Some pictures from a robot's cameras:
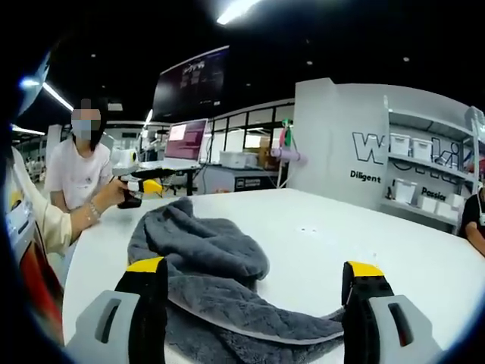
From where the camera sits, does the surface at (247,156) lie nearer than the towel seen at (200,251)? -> no
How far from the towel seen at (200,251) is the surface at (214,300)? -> About 0.09 metres.
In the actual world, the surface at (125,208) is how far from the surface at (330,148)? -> Around 2.79 metres.
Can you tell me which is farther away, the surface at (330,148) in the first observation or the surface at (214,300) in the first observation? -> The surface at (330,148) in the first observation is farther.
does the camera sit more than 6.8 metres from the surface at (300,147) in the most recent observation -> no
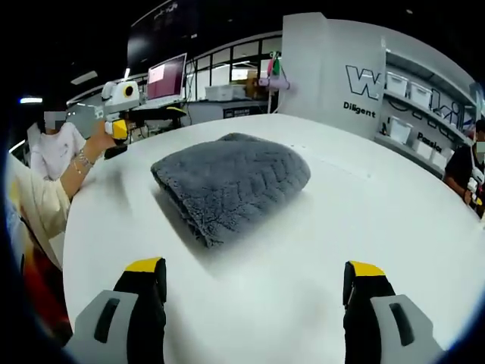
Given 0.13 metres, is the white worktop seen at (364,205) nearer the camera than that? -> no
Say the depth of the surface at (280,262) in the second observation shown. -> I'd say 0.15 metres.
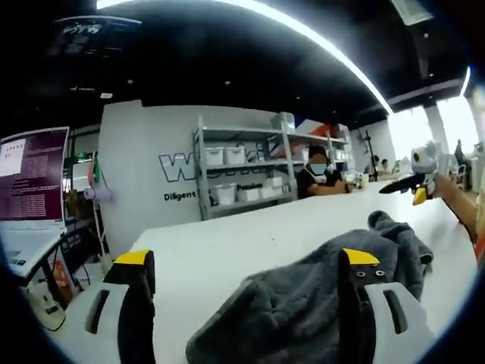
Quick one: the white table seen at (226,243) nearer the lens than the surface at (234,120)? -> yes
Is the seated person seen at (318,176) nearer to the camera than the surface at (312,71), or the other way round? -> The seated person seen at (318,176) is nearer the lens.
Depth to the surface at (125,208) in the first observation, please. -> Roughly 0.43 metres.
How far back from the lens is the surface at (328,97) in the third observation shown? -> About 3.13 metres.
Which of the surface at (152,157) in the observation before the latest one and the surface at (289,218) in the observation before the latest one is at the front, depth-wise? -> That would be the surface at (289,218) in the observation before the latest one.
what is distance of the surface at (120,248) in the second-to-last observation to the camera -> Roughly 0.14 metres from the viewpoint.
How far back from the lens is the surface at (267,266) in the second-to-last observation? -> About 0.15 metres.
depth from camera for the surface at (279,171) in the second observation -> 0.19 metres or so.
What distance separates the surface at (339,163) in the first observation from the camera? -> Around 2.37 metres.
